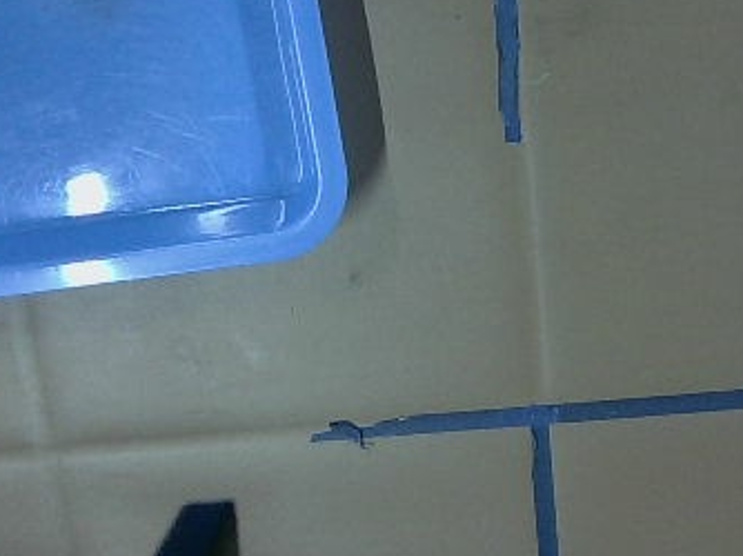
[request] By how much, and which way, is the blue tray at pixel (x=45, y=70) off to the side of the gripper? No need to be exact. Reply in plain English.
[reply] The TCP must translate sideways to align with the blue tray, by 0.21 m left.
[request] On the wrist camera, does the arm need to shift up or down to be pointed dead at the blue tray? Reply in plain English.
[reply] For the fingers to point right at the blue tray, the wrist-cam view says move up.
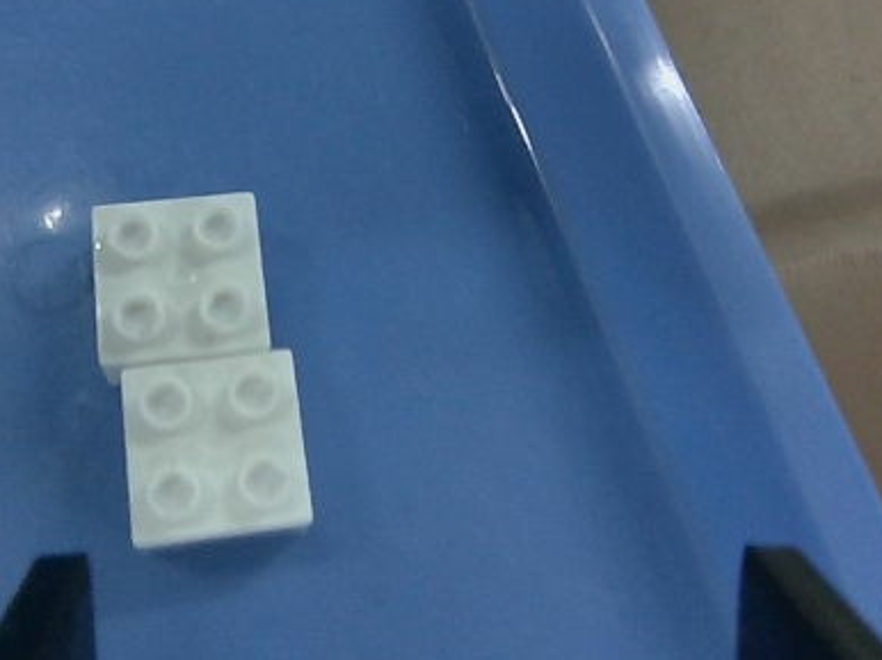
[request] By how much, and which way, is the block at pixel (x=213, y=425) off to the side of the gripper? No need to be exact. Reply in plain English.
[reply] The TCP must translate sideways to align with the block at pixel (x=213, y=425), by 0.03 m left.
[request] On the wrist camera, does the arm need to shift up or down to be pointed dead at the block at pixel (x=213, y=425)? Reply in plain English.
[reply] For the fingers to point right at the block at pixel (x=213, y=425), the wrist-cam view says move up.
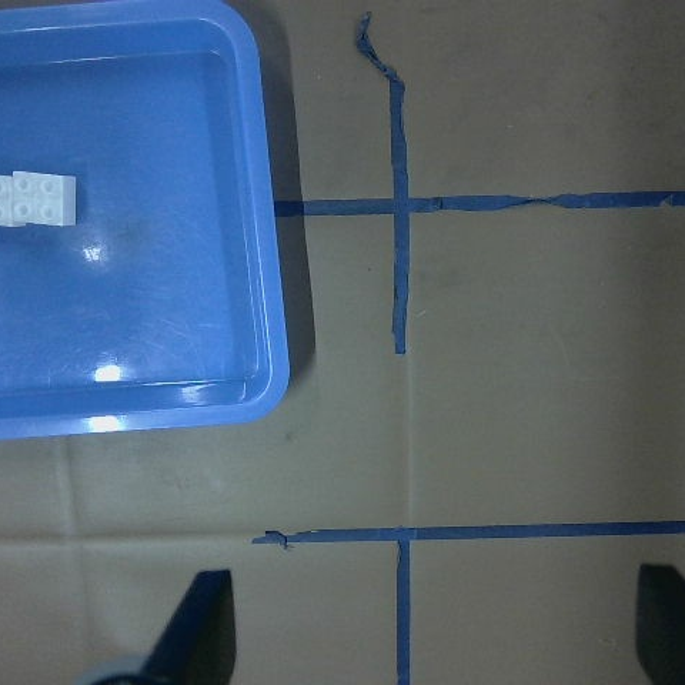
[request] By how much, and which way, is the block at pixel (x=44, y=196) off to the side of the gripper? No need to be exact. Reply in plain English.
[reply] The TCP must translate sideways to align with the block at pixel (x=44, y=196), by 0.23 m left.
[request] On the wrist camera, does the arm need to shift up or down to be pointed dead at the blue tray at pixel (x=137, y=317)? Reply in plain English.
[reply] For the fingers to point right at the blue tray, the wrist-cam view says move up.
